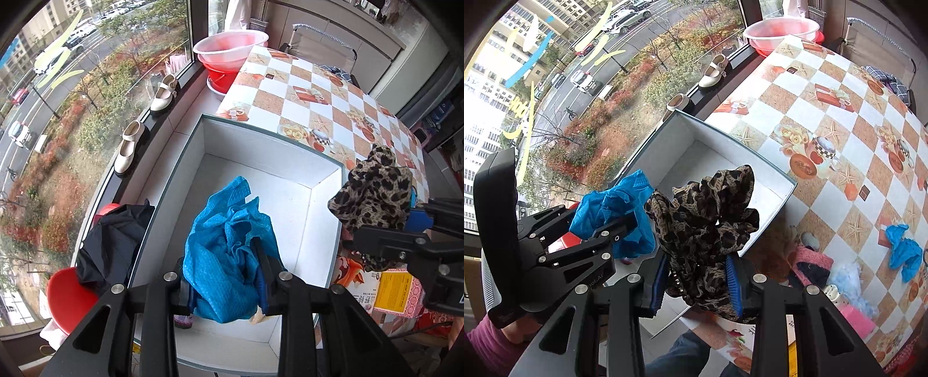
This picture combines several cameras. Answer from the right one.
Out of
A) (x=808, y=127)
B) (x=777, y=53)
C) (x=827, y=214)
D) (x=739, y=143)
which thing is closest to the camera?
(x=739, y=143)

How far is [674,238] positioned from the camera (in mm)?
93

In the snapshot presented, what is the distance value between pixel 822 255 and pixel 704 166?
246 millimetres

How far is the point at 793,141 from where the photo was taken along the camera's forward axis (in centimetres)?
27.7

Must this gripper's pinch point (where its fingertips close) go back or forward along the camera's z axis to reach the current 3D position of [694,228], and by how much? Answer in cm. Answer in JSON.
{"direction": "back", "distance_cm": 3.0}

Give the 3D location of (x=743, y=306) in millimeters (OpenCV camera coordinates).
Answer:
(19, 45, 64)

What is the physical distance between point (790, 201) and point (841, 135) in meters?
0.178

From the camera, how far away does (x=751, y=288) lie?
0.237 feet

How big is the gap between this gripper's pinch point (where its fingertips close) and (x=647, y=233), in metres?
0.071

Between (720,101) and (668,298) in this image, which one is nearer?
(668,298)

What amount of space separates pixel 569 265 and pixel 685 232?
8.9 cm

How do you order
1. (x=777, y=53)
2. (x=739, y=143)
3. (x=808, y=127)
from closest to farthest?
(x=739, y=143), (x=808, y=127), (x=777, y=53)

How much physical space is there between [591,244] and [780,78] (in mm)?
444

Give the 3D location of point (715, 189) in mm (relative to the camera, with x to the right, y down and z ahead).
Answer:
(9, -5, 93)

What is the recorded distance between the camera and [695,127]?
0.870 feet

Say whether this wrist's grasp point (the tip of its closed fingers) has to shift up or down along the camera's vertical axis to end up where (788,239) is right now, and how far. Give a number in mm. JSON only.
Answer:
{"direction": "down", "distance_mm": 29}

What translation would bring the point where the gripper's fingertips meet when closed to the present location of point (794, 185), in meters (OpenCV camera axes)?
(0.106, -0.051, 0.049)

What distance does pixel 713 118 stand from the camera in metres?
0.339

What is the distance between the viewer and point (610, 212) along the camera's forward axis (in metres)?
0.156

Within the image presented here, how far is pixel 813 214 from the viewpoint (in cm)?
24.5

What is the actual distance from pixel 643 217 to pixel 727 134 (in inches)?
5.51

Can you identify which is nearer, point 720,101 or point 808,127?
point 808,127

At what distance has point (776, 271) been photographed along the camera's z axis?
0.249m

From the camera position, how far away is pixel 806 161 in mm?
264

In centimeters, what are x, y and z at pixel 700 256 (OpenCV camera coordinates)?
(0.1, 3.4, 9.9)

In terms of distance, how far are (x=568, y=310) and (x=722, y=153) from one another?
0.295m
